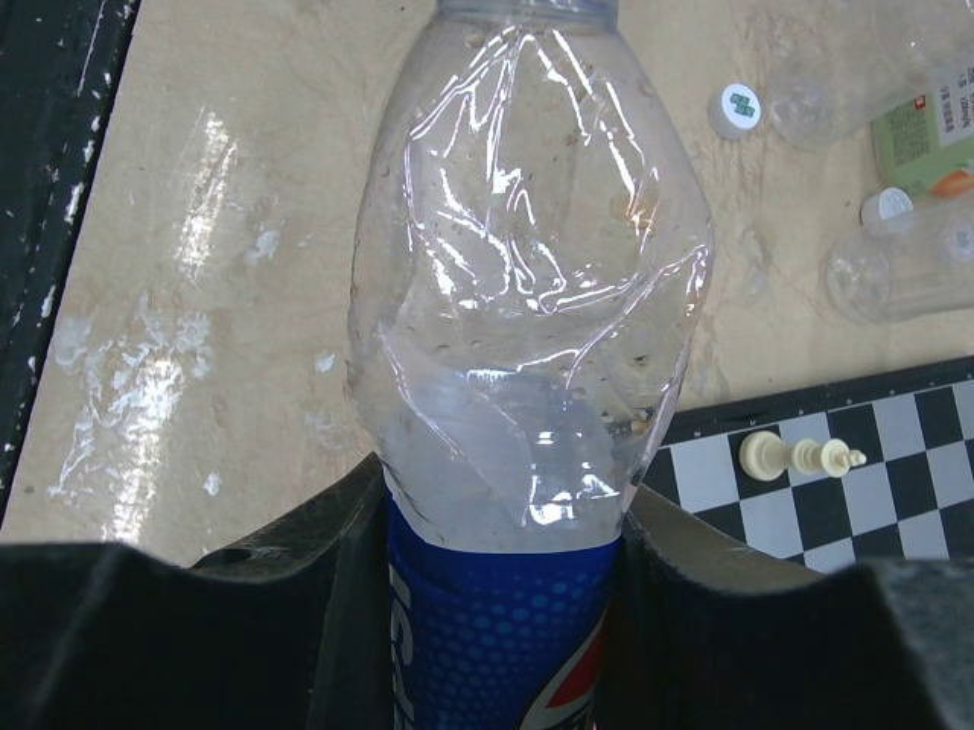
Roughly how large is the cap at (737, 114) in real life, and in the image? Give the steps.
True span ≈ 2.9 cm
Endpoints: (720, 92), (750, 130)
Span in pixels = √((750 − 720)² + (130 − 92)²) = 48 px
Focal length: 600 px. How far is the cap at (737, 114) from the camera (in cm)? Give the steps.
Depth = focal length × true span / span in pixels = 600 × 2.9 / 48 = 36.2 cm
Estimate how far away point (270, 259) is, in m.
0.27
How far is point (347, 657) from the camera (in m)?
0.08
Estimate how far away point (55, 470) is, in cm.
23.6
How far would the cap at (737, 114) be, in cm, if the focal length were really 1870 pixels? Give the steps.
Depth = focal length × true span / span in pixels = 1870 × 2.9 / 48 = 113.0 cm
